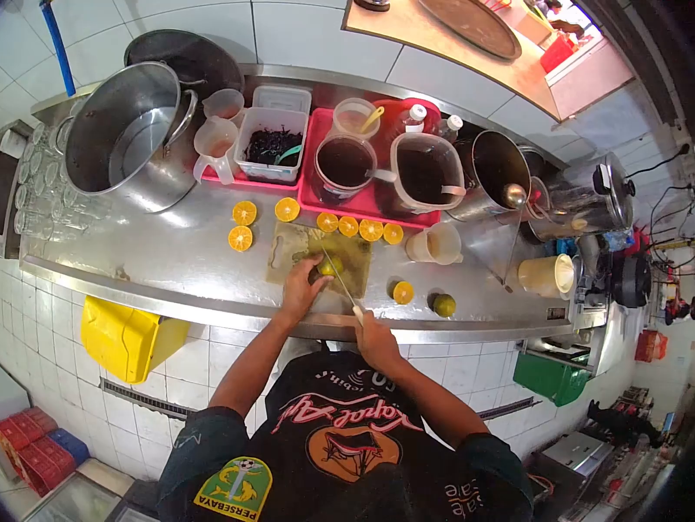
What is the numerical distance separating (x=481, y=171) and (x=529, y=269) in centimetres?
41.7

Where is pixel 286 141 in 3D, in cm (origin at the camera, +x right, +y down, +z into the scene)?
(-14.5, -29.4, 59.6)

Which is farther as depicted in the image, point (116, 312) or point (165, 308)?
point (116, 312)

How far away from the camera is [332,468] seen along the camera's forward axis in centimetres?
22.5

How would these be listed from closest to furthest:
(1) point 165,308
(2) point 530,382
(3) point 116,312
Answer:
1. (1) point 165,308
2. (3) point 116,312
3. (2) point 530,382

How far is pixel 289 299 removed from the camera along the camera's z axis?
551mm

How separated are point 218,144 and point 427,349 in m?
1.530

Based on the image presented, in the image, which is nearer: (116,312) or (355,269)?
(355,269)

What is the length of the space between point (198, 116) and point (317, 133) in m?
0.294

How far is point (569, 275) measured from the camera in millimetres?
599

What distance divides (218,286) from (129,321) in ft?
1.809

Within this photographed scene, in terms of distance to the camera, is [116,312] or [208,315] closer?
[208,315]

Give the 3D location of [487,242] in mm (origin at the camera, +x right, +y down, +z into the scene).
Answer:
(451, -56, 772)

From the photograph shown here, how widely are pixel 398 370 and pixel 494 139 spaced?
59.2 centimetres

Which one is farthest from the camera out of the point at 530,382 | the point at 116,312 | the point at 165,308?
the point at 530,382

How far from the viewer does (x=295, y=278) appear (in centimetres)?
54.9

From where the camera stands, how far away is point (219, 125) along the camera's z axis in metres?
0.490

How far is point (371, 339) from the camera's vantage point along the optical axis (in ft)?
1.731

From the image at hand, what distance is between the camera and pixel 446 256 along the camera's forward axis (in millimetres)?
577

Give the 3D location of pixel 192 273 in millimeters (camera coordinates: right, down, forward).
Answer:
(-381, 33, 581)

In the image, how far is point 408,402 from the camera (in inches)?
17.68

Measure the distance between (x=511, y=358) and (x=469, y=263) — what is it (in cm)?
149.3

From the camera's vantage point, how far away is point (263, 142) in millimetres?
579
